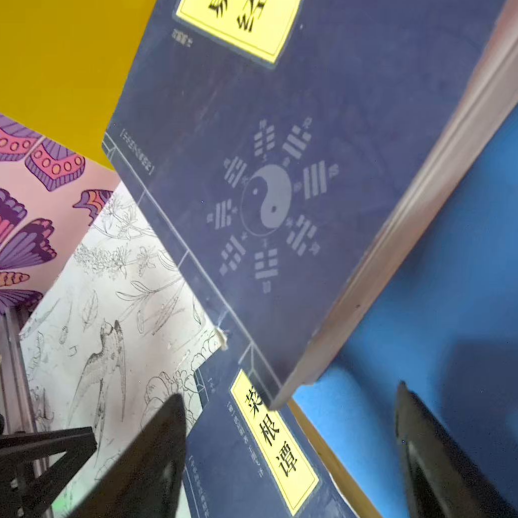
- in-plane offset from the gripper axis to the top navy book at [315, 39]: 1.1 cm to the right, 8.7 cm up
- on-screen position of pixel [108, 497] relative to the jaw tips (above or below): below
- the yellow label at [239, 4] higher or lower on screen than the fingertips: higher
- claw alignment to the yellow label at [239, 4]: 1.9 cm to the left, 9.9 cm up
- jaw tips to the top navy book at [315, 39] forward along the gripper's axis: 6.4 cm
